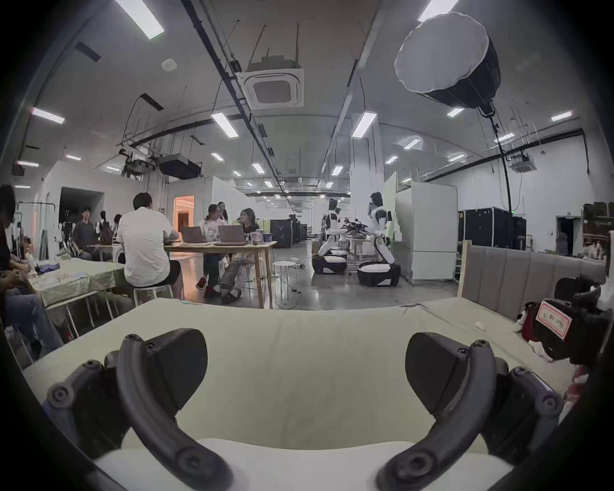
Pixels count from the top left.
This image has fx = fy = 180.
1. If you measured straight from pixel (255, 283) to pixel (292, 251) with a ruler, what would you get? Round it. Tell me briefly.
Estimated: 4.0m.
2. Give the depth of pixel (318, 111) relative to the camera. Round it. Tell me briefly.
I'd estimate 5.0m.
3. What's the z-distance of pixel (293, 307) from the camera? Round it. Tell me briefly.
It's 2.0m away.
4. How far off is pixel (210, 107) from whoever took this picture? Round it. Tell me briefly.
Estimated at 3.7m.
